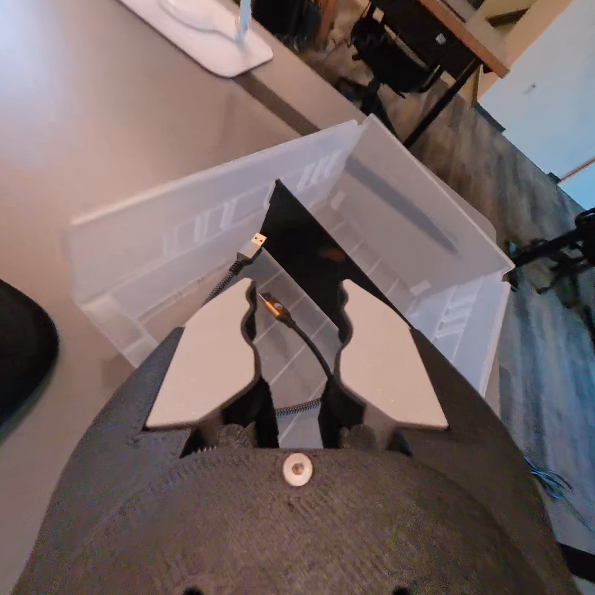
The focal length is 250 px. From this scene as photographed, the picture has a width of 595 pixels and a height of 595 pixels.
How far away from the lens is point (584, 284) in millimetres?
2500

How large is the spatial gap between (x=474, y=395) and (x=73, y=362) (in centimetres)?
21.6

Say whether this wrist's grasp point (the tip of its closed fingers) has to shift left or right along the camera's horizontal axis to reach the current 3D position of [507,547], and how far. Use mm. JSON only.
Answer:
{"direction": "right", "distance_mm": 35}

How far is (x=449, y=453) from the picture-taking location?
5.7 centimetres

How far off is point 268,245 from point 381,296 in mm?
116

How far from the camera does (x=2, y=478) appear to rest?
13.2 cm

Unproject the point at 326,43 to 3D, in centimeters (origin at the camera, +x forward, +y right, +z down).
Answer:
(219.5, 25.8, -223.1)

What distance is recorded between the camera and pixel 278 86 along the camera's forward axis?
1.282ft

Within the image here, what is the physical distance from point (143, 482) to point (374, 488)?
0.05 metres

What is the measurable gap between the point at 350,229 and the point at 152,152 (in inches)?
9.22

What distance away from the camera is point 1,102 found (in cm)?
20.8

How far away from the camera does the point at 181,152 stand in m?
0.26

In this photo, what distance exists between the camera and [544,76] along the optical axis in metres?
2.94

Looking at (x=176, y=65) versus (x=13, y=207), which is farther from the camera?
(x=176, y=65)

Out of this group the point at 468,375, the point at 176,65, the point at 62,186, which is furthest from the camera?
the point at 176,65

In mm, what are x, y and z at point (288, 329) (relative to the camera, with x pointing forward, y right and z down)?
(233, -8, 30)

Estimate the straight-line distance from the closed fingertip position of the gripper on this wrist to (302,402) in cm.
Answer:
11.9

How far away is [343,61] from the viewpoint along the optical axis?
223.1 cm

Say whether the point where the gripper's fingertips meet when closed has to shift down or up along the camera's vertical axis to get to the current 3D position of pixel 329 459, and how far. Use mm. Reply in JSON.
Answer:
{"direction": "down", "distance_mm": 42}

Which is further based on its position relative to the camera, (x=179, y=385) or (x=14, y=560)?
(x=14, y=560)

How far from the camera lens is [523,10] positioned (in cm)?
343.2

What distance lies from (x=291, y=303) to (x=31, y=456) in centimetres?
19.6

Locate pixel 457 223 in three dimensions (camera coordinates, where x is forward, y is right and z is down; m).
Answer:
(0.253, 0.163, -0.075)

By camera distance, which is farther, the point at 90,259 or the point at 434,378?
the point at 90,259

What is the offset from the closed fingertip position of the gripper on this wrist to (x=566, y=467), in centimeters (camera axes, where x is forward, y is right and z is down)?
(123.2, 148.1, 94.6)

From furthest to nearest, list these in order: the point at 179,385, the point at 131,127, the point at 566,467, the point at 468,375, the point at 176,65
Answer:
1. the point at 566,467
2. the point at 176,65
3. the point at 131,127
4. the point at 468,375
5. the point at 179,385

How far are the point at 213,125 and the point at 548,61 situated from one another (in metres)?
4.63
